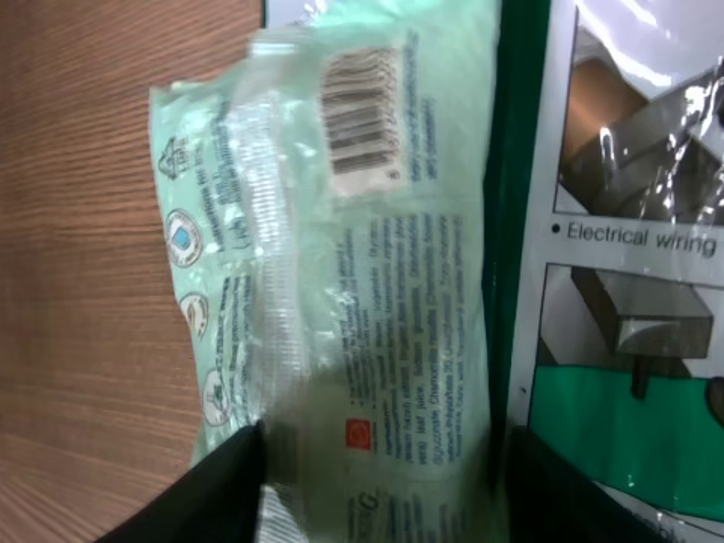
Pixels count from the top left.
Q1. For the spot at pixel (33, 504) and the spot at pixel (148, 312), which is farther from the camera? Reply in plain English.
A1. Checking the spot at pixel (33, 504) against the spot at pixel (148, 312), the farther from the camera turns out to be the spot at pixel (33, 504).

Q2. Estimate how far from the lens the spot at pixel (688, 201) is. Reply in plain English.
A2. Along the camera's viewing axis, the spot at pixel (688, 201) is 0.073 m out.

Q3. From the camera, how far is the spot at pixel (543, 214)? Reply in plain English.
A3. From the lens, the spot at pixel (543, 214) is about 0.087 m away.

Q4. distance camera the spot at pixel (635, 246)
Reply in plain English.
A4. Relative to the camera, the spot at pixel (635, 246) sits at a depth of 0.078 m.

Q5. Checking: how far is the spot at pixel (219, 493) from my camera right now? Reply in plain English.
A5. From the lens, the spot at pixel (219, 493) is about 0.069 m away.

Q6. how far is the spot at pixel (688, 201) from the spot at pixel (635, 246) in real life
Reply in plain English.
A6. Between the spot at pixel (635, 246) and the spot at pixel (688, 201), the distance is 0.010 m.

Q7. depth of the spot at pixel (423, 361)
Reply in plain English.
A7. The camera is separated from the spot at pixel (423, 361) by 0.085 m.

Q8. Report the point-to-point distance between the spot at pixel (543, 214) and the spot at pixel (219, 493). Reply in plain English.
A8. Taking depth into account, the spot at pixel (543, 214) and the spot at pixel (219, 493) are 0.069 m apart.

